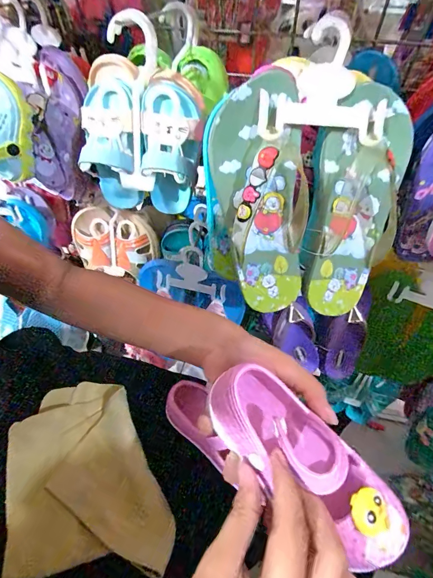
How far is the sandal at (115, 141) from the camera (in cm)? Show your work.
Edges: (111, 53), (118, 209)
Actual size ≈ 17.4 cm
Size in the image = √((118 - 111)² + (209 - 53)²) = 156 px
Focal length ≈ 320 px
Distance = focal length · actual size / size in the image = 320 · 17.4 / 156 = 35.7 cm
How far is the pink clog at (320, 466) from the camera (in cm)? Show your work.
Edges: (214, 382), (399, 558)
Actual size ≈ 16.6 cm
Size in the image = √((399 - 214)² + (558 - 382)²) = 255 px
Distance = focal length · actual size / size in the image = 320 · 16.6 / 255 = 20.8 cm
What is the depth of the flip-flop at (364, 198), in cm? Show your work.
Edges: (379, 84), (322, 314)
Actual size ≈ 23.0 cm
Size in the image = √((379 - 322)² + (314 - 84)²) = 237 px
Distance = focal length · actual size / size in the image = 320 · 23.0 / 237 = 31.1 cm
